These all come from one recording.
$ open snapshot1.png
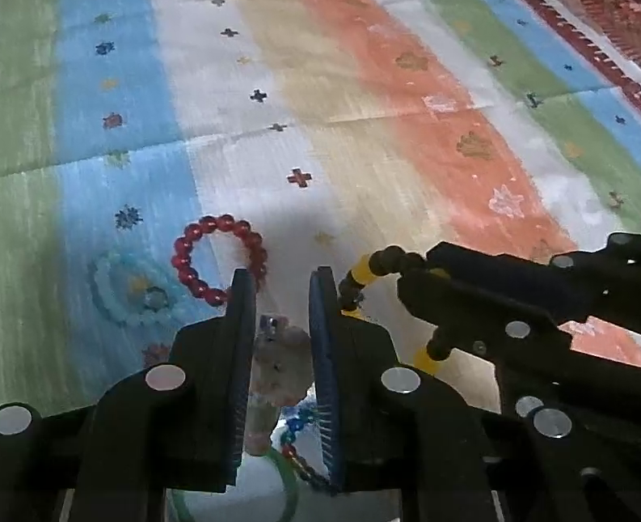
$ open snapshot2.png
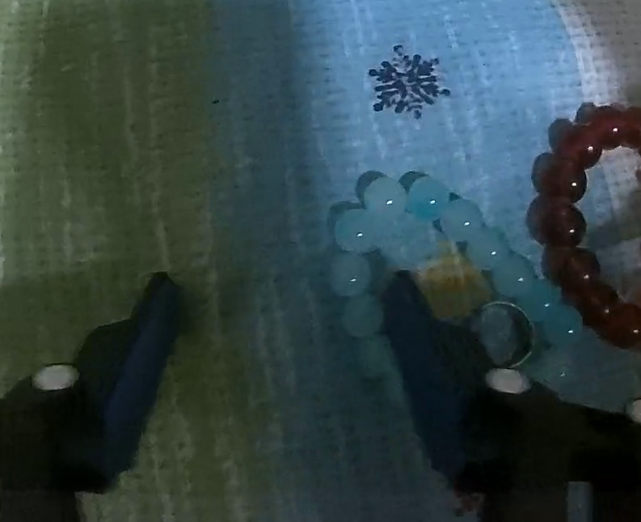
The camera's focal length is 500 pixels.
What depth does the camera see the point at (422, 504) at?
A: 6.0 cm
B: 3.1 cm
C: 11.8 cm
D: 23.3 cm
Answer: C
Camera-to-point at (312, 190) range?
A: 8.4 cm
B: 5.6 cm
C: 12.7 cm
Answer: C
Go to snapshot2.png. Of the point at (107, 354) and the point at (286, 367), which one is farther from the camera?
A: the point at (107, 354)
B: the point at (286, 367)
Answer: B
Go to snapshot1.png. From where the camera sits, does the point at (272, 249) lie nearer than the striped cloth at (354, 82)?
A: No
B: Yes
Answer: B
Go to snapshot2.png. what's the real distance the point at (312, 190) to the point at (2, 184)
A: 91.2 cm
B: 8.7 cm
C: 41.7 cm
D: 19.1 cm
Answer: B
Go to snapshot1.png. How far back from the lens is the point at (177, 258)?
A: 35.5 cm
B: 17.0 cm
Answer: A
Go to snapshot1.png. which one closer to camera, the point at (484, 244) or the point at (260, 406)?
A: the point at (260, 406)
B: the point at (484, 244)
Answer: A
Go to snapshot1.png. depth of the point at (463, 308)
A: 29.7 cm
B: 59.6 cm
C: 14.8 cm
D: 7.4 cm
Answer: C
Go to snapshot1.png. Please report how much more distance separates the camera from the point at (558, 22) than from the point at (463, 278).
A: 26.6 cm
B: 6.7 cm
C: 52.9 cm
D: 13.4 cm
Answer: C
